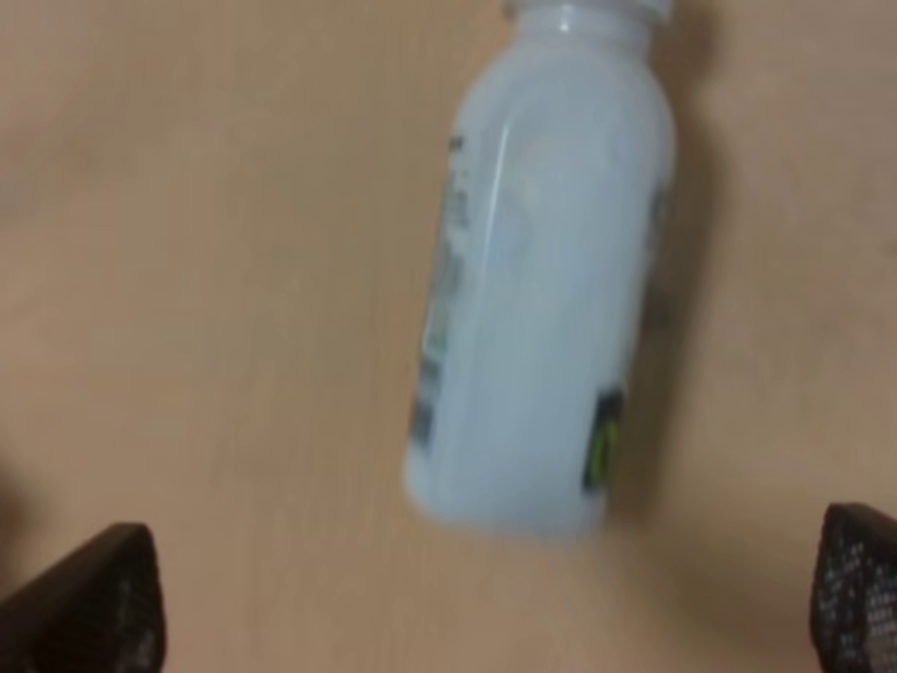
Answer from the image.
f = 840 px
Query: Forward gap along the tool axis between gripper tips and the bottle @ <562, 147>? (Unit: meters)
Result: ~0.106 m
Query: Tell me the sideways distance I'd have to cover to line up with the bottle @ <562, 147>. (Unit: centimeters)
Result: Right: 2.4 cm
